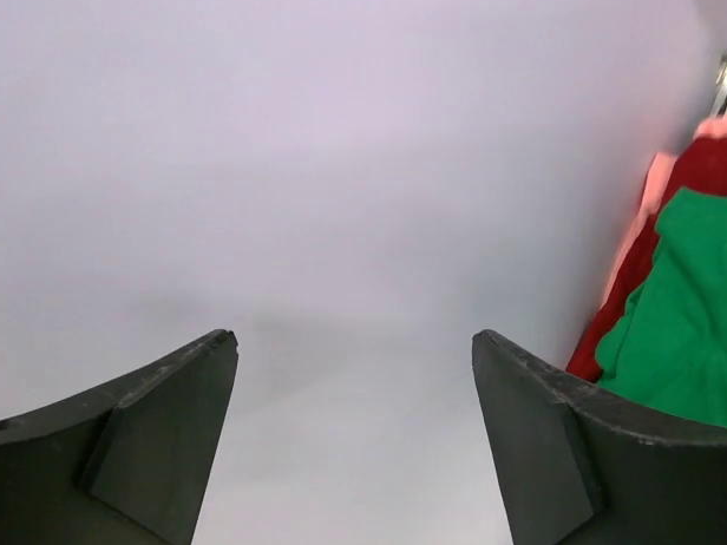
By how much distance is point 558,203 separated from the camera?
300mm

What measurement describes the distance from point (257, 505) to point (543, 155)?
247mm

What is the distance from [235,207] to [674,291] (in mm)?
265

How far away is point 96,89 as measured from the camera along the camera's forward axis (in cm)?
13.4

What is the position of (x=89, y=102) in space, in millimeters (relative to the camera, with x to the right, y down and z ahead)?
(-79, -49, 133)

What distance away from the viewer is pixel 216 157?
6.29 inches

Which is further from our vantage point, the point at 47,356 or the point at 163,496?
the point at 47,356

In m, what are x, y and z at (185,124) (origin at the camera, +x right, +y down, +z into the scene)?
(-0.058, -0.048, 0.151)

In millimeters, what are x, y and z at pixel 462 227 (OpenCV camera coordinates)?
(53, -24, 249)

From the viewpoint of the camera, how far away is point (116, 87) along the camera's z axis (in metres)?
0.137

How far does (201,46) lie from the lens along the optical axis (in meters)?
0.147

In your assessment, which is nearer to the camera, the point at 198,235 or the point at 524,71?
the point at 198,235

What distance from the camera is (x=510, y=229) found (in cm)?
27.6

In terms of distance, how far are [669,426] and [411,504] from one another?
0.261m

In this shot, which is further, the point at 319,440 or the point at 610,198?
the point at 610,198

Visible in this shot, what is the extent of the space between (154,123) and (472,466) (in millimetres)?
299

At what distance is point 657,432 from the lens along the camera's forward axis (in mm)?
63

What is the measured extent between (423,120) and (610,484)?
175 millimetres

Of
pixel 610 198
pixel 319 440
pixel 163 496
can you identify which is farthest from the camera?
pixel 610 198

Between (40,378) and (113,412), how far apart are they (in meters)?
0.086

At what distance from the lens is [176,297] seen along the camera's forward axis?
0.540ft

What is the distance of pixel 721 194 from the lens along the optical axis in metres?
0.290

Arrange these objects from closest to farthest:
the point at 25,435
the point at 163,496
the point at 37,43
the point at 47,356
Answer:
the point at 25,435
the point at 163,496
the point at 37,43
the point at 47,356
